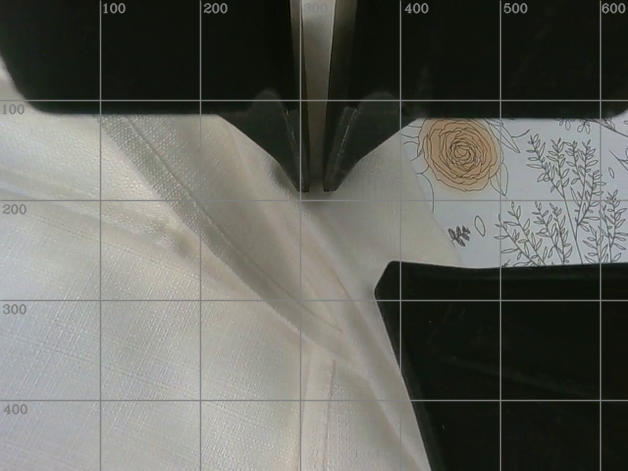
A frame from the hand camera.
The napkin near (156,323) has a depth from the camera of 134 millimetres.
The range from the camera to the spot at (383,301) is 111 millimetres.
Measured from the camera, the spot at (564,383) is 67 millimetres away.
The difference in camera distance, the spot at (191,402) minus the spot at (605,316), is 61 millimetres.
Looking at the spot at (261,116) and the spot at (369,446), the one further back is the spot at (369,446).
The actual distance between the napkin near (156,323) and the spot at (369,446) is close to 88 millimetres.
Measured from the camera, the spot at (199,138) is 148 millimetres away.
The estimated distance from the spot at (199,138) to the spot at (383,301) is 92 millimetres.
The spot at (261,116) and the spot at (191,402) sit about 102 millimetres from each other.
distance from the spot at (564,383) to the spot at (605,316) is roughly 14 millimetres
